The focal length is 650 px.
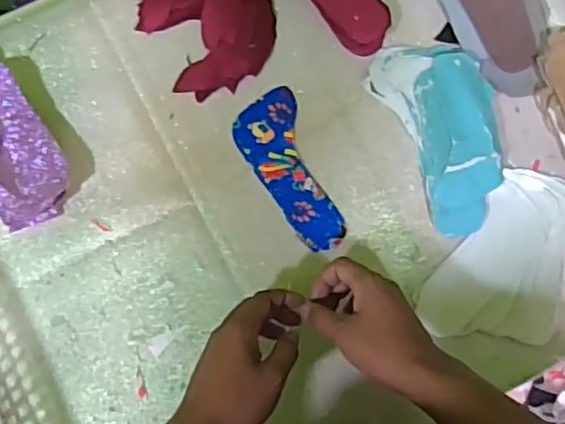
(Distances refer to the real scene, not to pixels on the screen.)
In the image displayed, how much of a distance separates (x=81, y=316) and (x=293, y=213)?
0.804 ft

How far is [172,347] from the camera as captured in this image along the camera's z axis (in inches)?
26.70

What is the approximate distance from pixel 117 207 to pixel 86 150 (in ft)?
0.234

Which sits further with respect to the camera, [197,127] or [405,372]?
[197,127]

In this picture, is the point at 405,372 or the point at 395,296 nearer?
the point at 405,372

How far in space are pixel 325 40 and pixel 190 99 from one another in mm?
162

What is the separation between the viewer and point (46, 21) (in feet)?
2.363

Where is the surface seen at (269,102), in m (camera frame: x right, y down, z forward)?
(-0.015, -0.121, 0.703)

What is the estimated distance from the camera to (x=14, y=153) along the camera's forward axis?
66.0 cm

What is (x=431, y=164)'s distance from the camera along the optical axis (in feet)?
2.202

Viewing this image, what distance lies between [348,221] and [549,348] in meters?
0.240

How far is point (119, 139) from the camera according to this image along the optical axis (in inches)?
27.60

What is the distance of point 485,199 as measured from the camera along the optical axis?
66.6 centimetres

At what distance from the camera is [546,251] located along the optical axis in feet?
2.191

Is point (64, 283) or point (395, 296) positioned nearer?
point (395, 296)

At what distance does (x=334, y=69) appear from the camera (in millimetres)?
703

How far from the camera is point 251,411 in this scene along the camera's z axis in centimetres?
51.8

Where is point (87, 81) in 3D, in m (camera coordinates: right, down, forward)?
(-0.216, -0.144, 0.707)

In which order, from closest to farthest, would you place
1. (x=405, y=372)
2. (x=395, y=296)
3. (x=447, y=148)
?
(x=405, y=372), (x=395, y=296), (x=447, y=148)

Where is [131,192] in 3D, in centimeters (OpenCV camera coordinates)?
(-16.2, -2.1, 69.4)

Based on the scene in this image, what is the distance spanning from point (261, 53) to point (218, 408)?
37.8cm

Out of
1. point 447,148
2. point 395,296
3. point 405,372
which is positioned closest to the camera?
point 405,372

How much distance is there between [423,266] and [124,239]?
317mm
